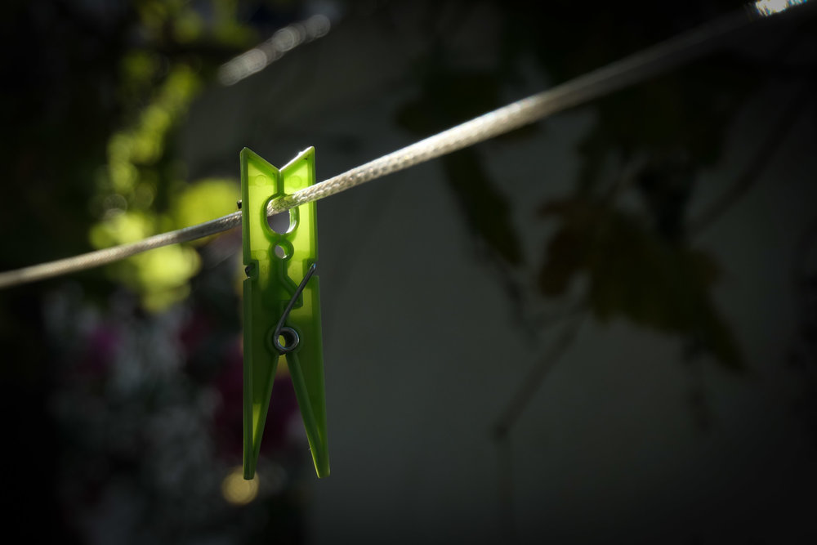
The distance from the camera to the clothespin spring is 17.7cm.
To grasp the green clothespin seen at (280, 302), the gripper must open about 1.6cm.
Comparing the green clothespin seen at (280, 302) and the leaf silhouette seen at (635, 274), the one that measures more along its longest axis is the leaf silhouette.
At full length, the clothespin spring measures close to 2.1cm.
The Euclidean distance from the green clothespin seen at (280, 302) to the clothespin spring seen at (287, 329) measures 0.6cm.
